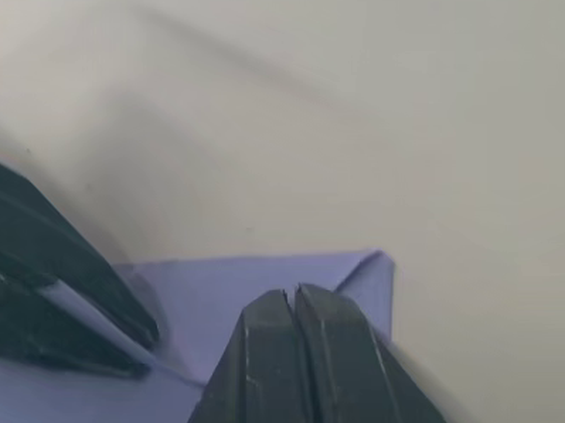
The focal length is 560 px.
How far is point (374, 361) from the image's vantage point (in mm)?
69

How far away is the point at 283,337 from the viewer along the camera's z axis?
73 mm

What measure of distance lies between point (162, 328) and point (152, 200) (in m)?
0.036

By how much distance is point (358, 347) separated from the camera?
0.071 meters

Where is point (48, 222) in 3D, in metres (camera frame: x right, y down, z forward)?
(-0.044, 0.002, 0.102)

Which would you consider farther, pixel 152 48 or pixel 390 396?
pixel 152 48

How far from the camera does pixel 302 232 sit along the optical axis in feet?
0.376

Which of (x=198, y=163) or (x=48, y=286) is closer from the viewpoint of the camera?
(x=48, y=286)

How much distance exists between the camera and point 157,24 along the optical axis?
17.9cm

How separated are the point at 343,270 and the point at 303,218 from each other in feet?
0.053

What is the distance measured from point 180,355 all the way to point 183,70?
0.090 metres

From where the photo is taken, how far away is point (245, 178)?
0.420 feet

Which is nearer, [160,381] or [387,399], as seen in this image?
[387,399]

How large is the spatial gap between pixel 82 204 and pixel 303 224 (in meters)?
0.058

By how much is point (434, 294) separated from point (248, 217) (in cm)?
4.3

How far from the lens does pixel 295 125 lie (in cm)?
13.5

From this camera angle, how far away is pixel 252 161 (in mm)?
131

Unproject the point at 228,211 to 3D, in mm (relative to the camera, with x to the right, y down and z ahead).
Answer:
(-12, 0, 123)

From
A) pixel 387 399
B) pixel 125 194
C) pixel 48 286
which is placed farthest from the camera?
pixel 125 194

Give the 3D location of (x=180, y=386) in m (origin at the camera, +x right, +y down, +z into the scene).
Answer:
(-0.019, 0.032, 0.099)

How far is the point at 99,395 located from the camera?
0.101 m

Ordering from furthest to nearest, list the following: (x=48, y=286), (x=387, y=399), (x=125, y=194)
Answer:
1. (x=125, y=194)
2. (x=48, y=286)
3. (x=387, y=399)

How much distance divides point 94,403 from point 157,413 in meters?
0.013
